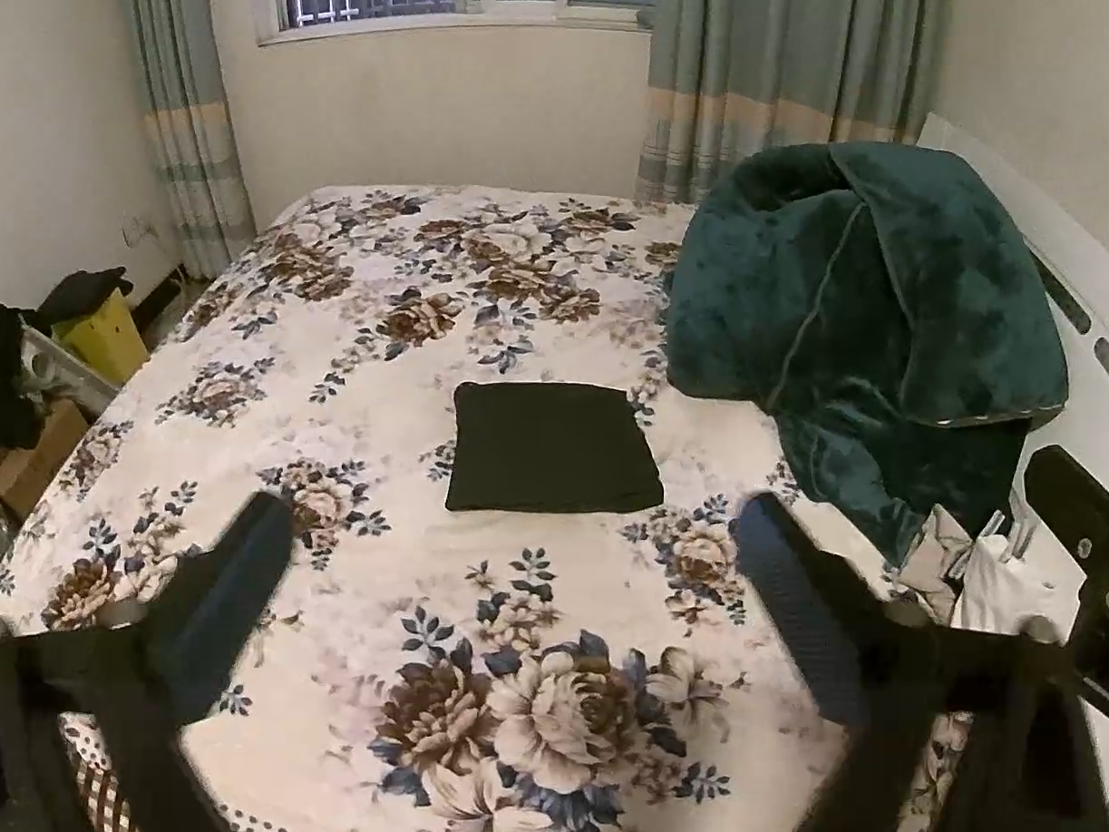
width across the small black garment located at (x=554, y=450):
306 millimeters
greater camera distance (the small black garment located at (x=554, y=450), the floral bedspread located at (x=418, y=298)):
The floral bedspread
the heaped dark green blanket located at (x=871, y=335) range from camera:
816 millimeters
